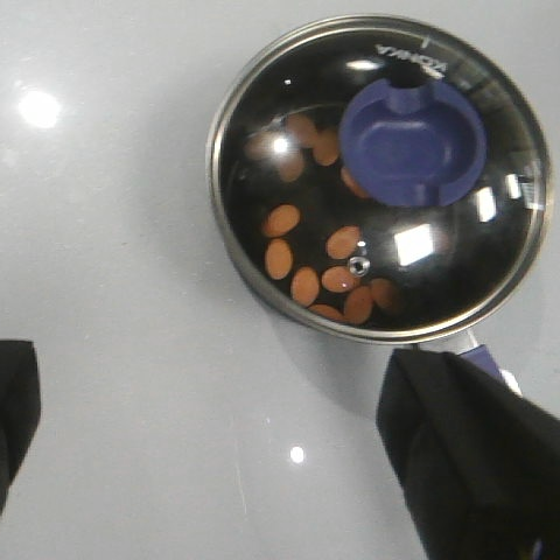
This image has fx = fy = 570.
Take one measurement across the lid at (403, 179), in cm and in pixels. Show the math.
True size ≈ 17.3 cm
Opposite edges: (210, 179), (547, 179)
Size in the image = 547 − 210 = 337 px
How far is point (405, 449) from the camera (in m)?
0.098
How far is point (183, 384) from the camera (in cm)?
36.4
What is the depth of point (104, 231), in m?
0.381
